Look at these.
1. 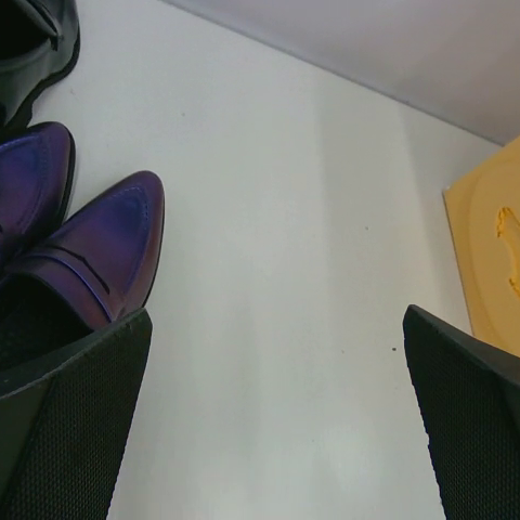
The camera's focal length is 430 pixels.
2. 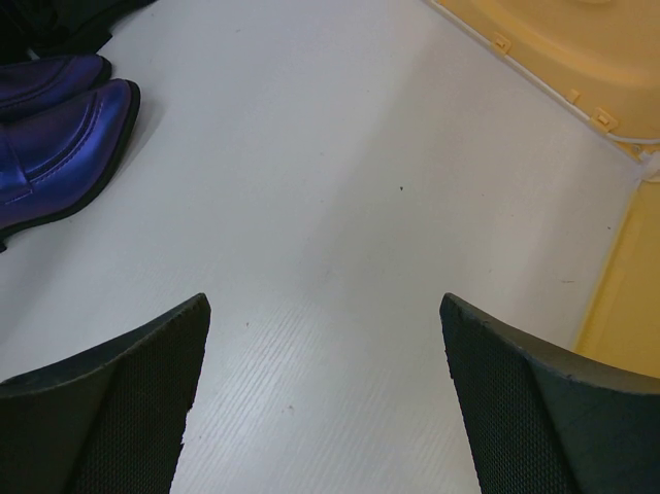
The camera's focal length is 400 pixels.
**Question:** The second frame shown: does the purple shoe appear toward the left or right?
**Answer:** left

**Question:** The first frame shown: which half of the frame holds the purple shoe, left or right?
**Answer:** left

